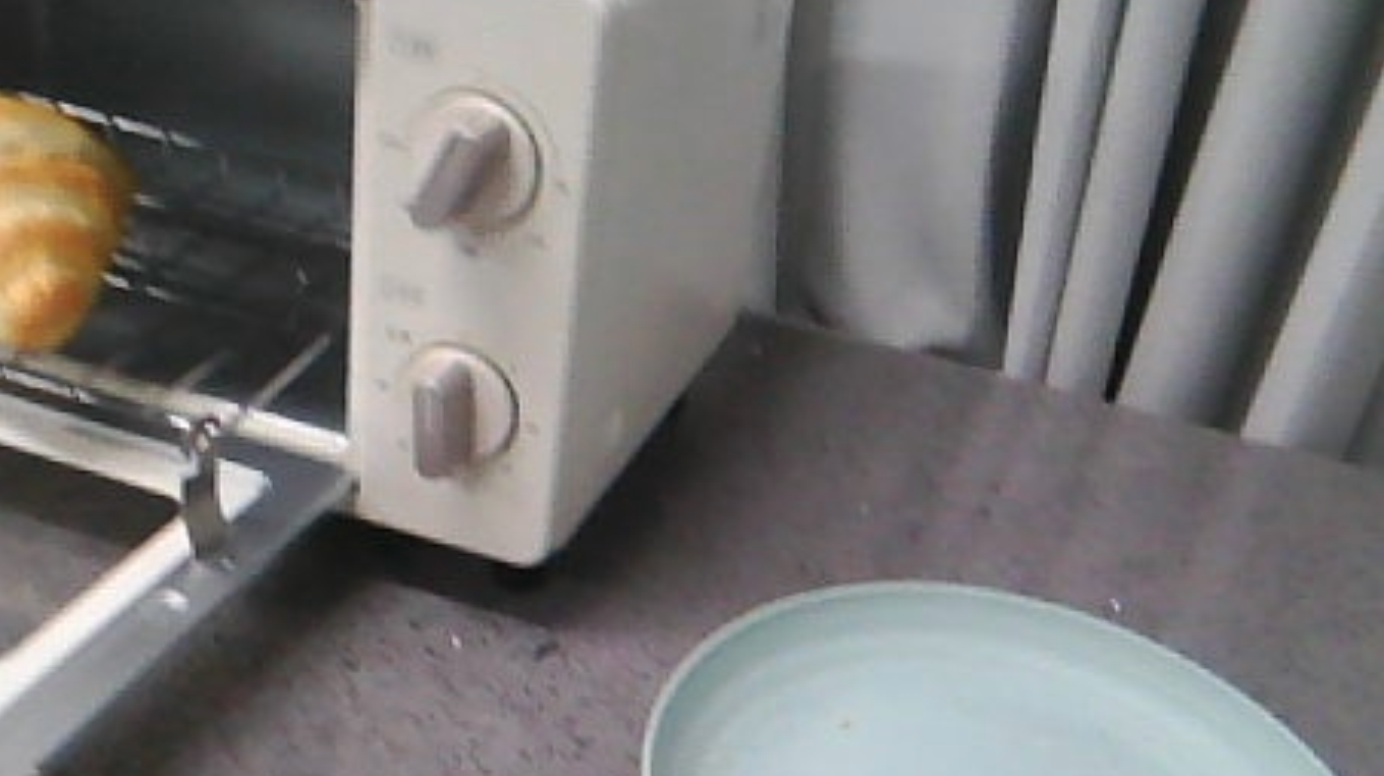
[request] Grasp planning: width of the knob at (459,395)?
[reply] Around 2.9 cm
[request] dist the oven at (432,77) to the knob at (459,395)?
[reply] Around 8.8 cm
